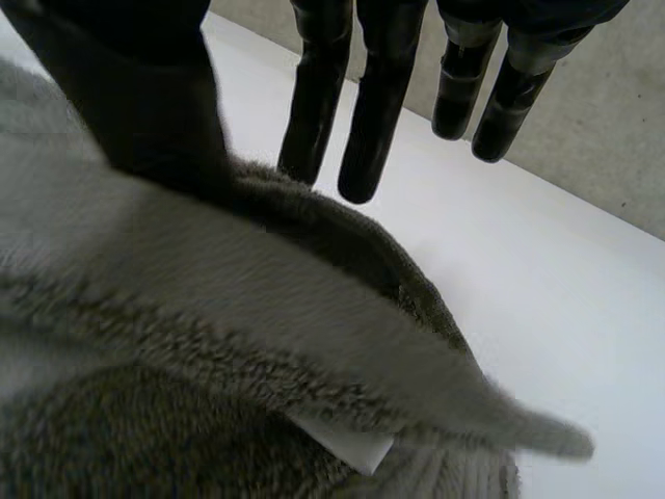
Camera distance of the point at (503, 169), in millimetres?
561 millimetres or so.
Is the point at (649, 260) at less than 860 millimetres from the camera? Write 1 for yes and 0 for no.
1
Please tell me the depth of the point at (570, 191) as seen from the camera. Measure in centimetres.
It's 56.8 centimetres away.
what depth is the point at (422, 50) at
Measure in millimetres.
Maybe 608 millimetres.
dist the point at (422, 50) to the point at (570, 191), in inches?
It's about 11.7 inches.
